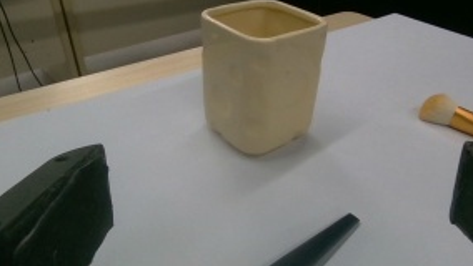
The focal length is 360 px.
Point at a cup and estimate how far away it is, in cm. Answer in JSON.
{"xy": [240, 95], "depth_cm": 27.6}
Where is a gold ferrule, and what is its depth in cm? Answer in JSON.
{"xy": [468, 122], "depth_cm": 34.5}
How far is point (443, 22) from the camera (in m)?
1.13
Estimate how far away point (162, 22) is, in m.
1.60
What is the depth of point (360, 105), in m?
0.39
